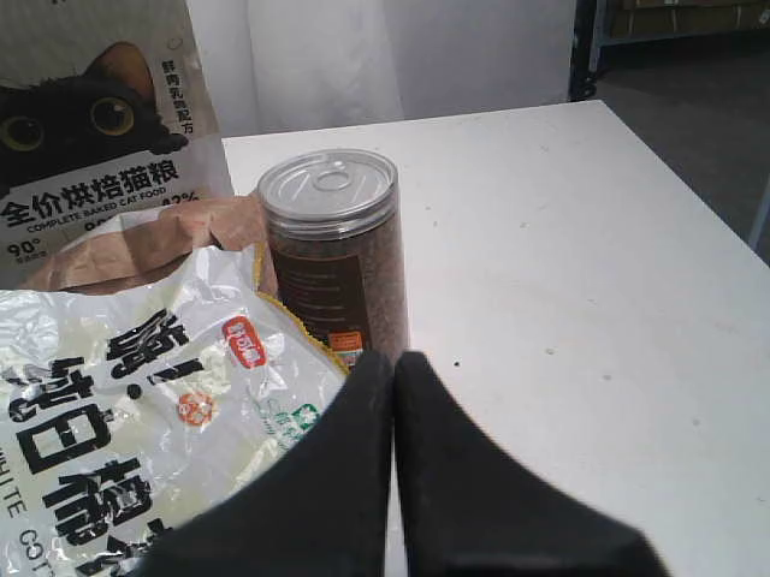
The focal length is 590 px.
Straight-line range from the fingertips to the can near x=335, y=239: 6 inches.
